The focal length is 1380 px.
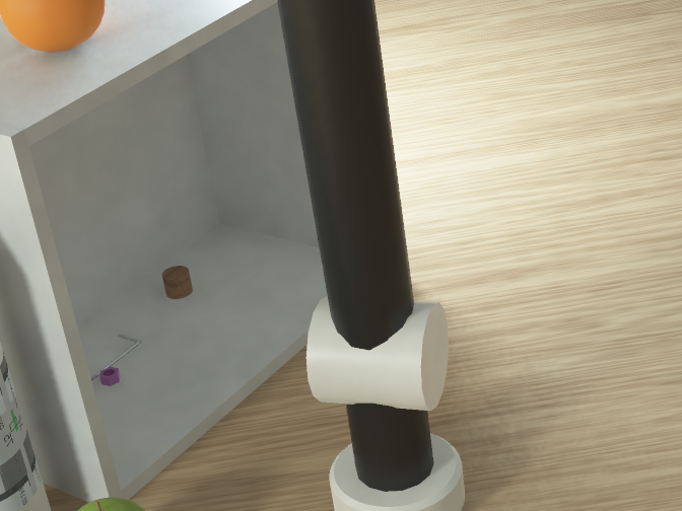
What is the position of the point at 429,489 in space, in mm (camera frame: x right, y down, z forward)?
(64, 169, 999)

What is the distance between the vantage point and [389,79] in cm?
174.4

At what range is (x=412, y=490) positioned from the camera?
1000 millimetres

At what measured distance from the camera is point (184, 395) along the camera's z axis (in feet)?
3.866

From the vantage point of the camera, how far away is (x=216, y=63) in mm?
1329

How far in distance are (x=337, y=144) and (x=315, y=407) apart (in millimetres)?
364

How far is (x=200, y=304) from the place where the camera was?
1.305 m

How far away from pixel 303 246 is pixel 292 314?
124 mm

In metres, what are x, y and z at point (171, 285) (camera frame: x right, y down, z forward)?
(-0.162, 0.029, 1.312)

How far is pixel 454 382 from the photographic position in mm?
1167

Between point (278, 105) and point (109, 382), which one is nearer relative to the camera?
point (109, 382)

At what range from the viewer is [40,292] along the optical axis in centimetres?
98.3

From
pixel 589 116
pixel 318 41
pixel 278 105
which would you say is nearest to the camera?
pixel 318 41

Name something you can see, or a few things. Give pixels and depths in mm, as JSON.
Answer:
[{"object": "cylinder", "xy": [177, 282], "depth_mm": 1310}, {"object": "hex key", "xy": [121, 355], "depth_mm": 1241}]

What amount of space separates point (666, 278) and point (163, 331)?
463mm

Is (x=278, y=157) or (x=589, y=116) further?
(x=589, y=116)

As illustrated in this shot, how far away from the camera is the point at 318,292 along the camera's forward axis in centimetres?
129.7

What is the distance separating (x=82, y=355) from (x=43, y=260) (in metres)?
0.088
